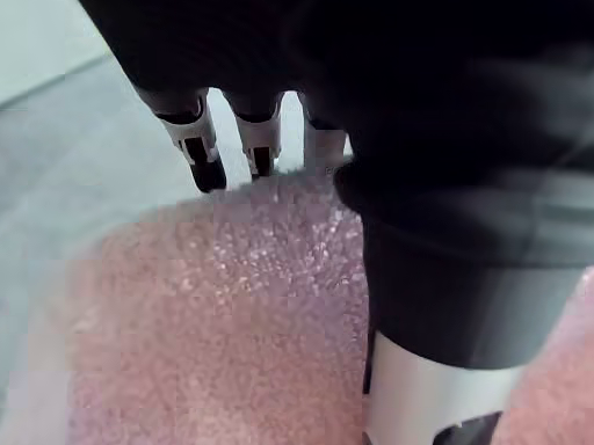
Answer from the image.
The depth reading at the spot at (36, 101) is 20 centimeters.
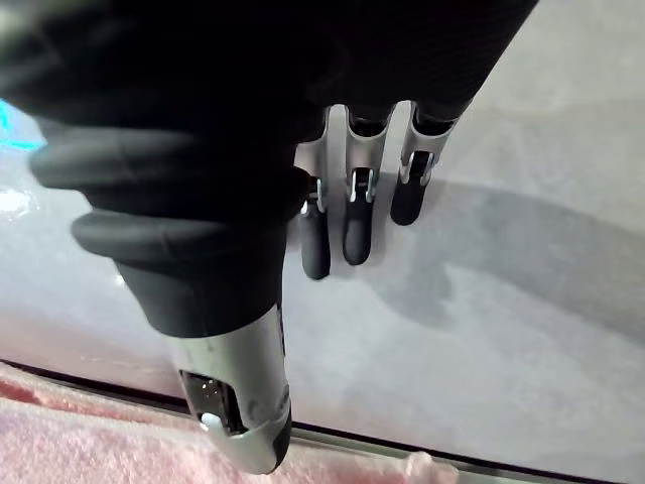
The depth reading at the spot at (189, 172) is 5 centimeters.
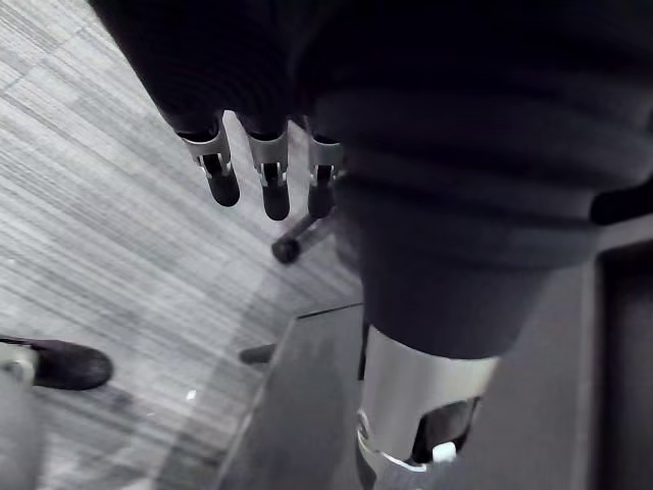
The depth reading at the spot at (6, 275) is 47 centimeters.
